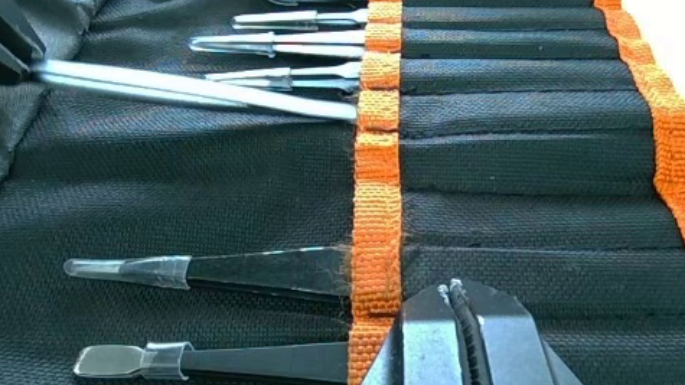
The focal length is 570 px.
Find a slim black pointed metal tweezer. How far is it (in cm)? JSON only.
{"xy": [312, 273], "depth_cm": 10.9}
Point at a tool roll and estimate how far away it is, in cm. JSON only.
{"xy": [516, 159], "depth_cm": 12.5}
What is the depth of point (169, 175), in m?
0.13
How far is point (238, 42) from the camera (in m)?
0.16
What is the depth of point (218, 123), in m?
0.13
